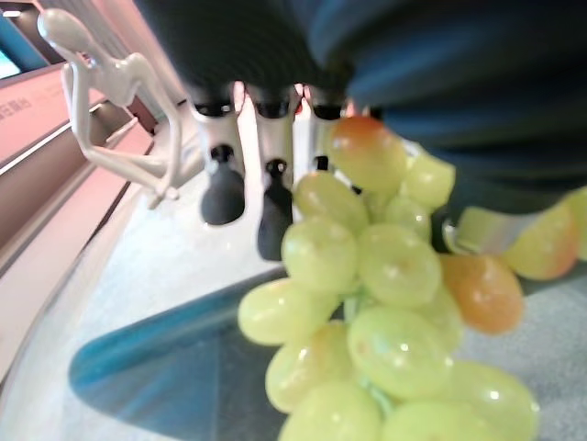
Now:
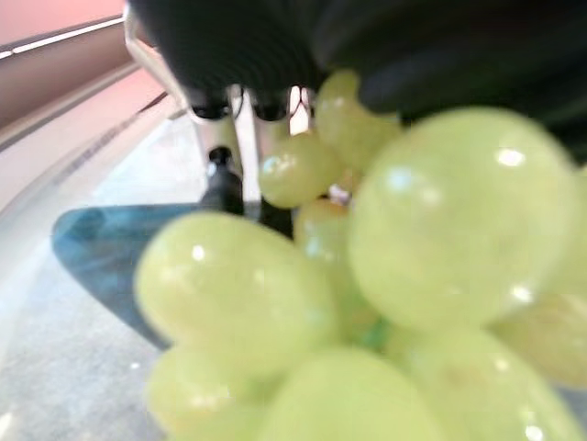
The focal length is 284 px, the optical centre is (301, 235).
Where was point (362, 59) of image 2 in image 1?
on the gripper
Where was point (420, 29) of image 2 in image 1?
on the gripper
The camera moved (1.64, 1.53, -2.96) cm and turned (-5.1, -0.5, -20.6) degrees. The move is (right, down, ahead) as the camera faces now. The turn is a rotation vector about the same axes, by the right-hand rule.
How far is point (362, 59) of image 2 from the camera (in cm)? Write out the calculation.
Match in image 1: it moves with the camera, so can't triangulate
Depth ≈ 5.5 cm
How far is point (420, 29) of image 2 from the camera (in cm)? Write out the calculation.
Match in image 1: it moves with the camera, so can't triangulate
Depth ≈ 4.7 cm
